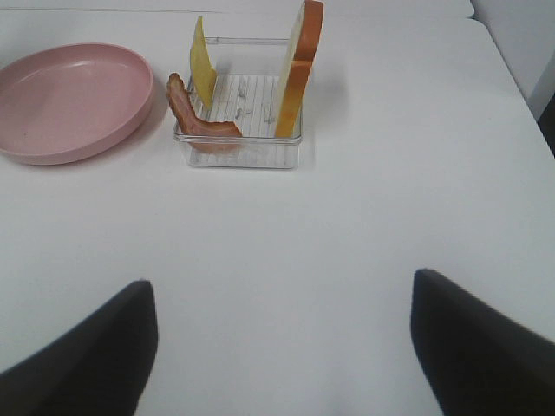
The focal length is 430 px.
**Question:** To reach the toy bread slice near (305, 34), which vertical direction in the picture must the smooth bacon strip near (192, 125) travel?
**Answer:** Up

**Question:** Compared with the toy bread slice near (305, 34), is the smooth bacon strip near (192, 125) further right or left in the photo?
**Answer:** Left

